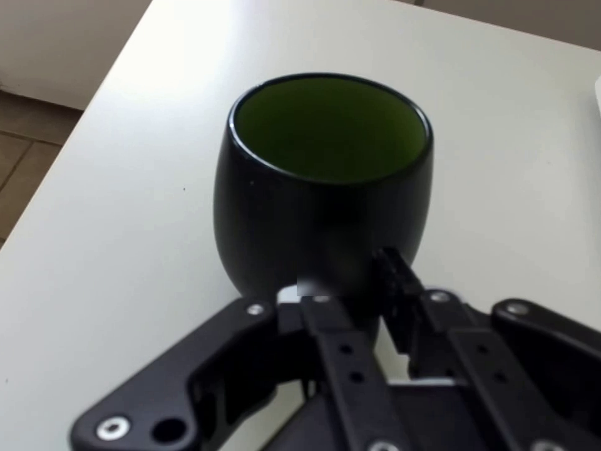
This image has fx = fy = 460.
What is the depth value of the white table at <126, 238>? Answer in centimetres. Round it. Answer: Roughly 27 centimetres from the viewpoint.
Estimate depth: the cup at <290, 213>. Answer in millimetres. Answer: It's about 153 millimetres away.
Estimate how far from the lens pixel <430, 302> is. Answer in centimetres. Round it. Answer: I'd estimate 13 centimetres.
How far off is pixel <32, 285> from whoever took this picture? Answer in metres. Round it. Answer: Pixel <32, 285> sits about 0.24 metres away.
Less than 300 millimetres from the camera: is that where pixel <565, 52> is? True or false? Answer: false
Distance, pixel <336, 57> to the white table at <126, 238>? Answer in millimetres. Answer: About 257 millimetres, straight-line.
